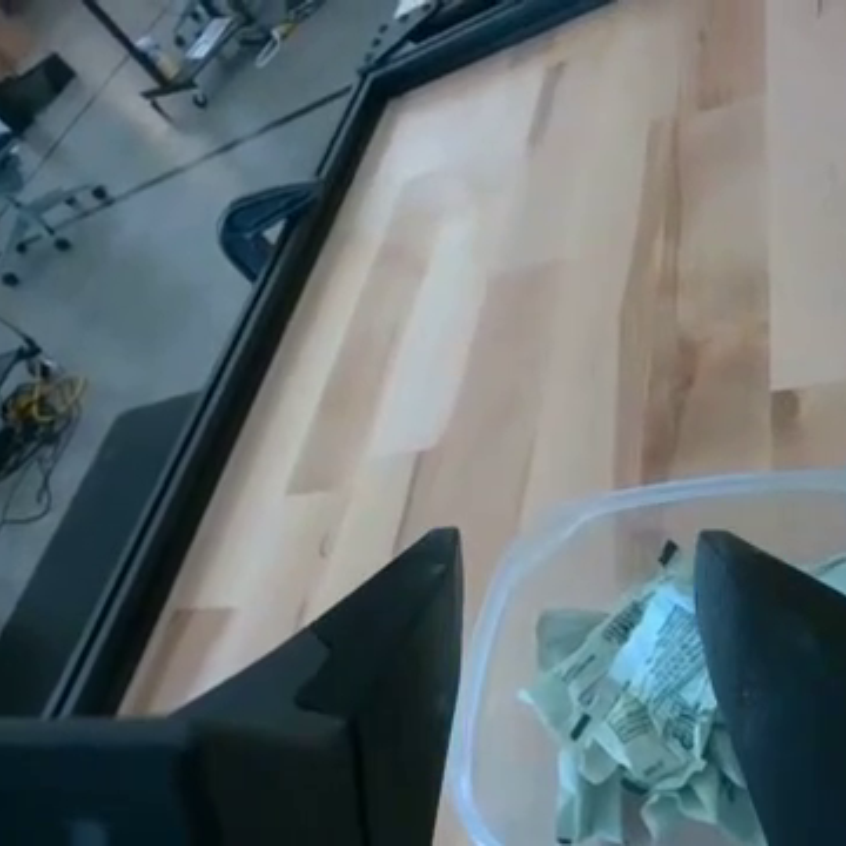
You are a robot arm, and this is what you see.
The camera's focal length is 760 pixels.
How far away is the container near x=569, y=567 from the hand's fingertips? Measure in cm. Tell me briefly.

Measured from the fingertips, the container near x=569, y=567 is 14.3 centimetres away.

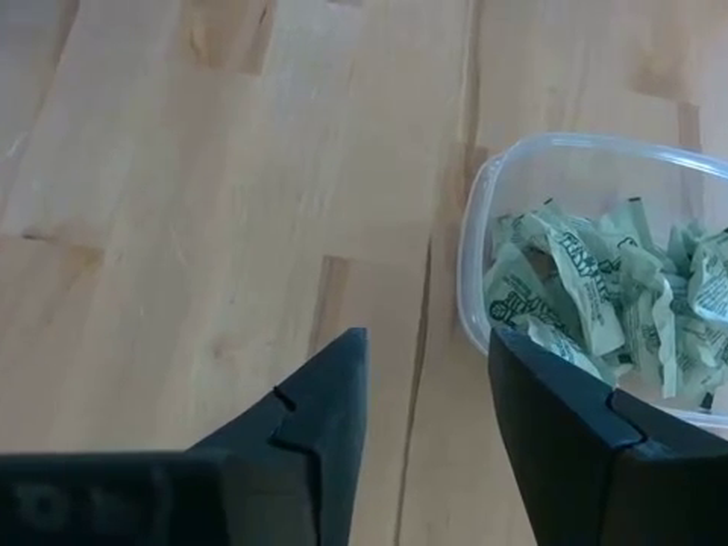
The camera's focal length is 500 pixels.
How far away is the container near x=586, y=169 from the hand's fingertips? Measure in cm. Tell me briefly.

Measured from the fingertips, the container near x=586, y=169 is 16.4 centimetres away.

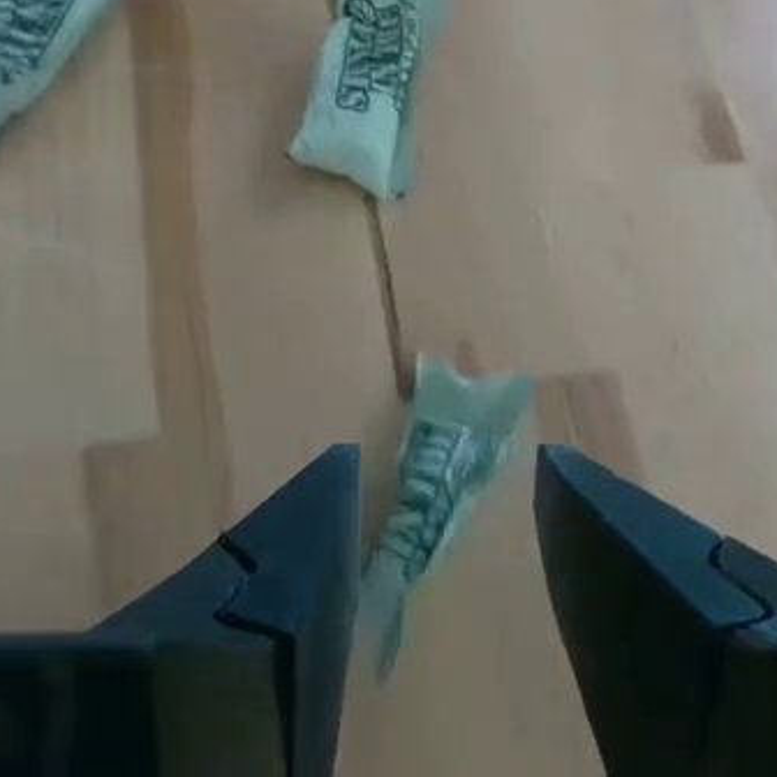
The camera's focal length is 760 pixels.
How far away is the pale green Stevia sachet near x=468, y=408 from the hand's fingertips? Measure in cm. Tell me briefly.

Measured from the fingertips, the pale green Stevia sachet near x=468, y=408 is 2.8 centimetres away.

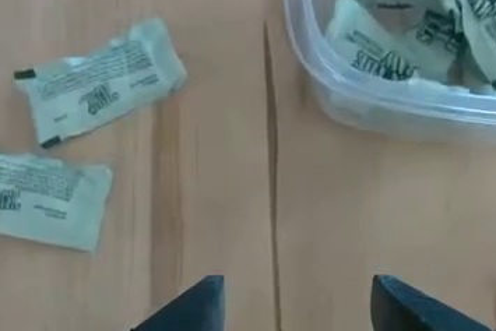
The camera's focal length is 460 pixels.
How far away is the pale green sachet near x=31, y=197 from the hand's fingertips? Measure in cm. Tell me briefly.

Measured from the fingertips, the pale green sachet near x=31, y=197 is 10.8 centimetres away.

